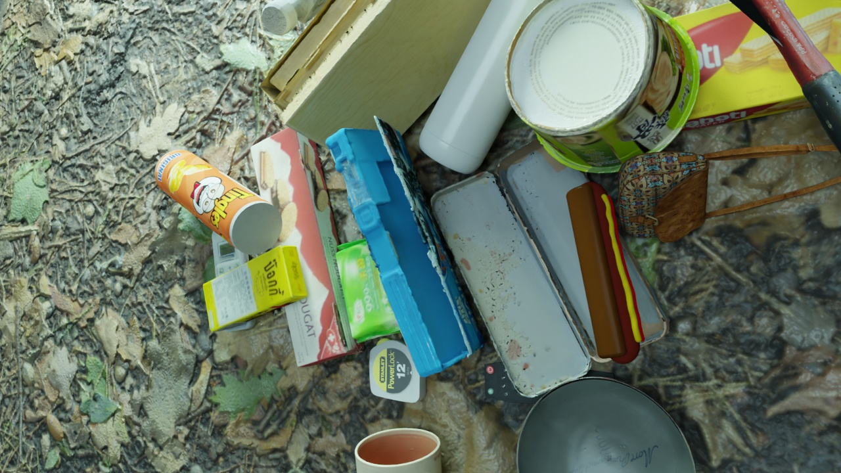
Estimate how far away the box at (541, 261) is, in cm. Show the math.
Opposite edges: (503, 159), (605, 362)
True span parallel to the image plane ~ 21.2 cm
Span in pixels = sqrt((605 - 503)**2 + (362 - 159)**2) = 227 px
Focal length ~ 600 px
Depth = focal length * true span / span in pixels = 600 * 21.2 / 227 = 56.0 cm
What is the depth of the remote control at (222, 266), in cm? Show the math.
Opposite edges: (219, 235), (230, 331)
True span parallel to the image plane ~ 12.2 cm
Span in pixels = sqrt((230 - 219)**2 + (331 - 235)**2) = 97 px
Depth = focal length * true span / span in pixels = 600 * 12.2 / 97 = 75.5 cm
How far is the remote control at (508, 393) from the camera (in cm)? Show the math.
Opposite edges: (485, 367), (614, 377)
True span parallel to the image plane ~ 12.3 cm
Span in pixels = sqrt((614 - 485)**2 + (377 - 367)**2) = 129 px
Depth = focal length * true span / span in pixels = 600 * 12.3 / 129 = 57.2 cm
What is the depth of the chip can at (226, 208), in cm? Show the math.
Opposite edges: (156, 163), (277, 241)
True span parallel to the image plane ~ 17.3 cm
Span in pixels = sqrt((277 - 156)**2 + (241 - 163)**2) = 144 px
Depth = focal length * true span / span in pixels = 600 * 17.3 / 144 = 72.1 cm
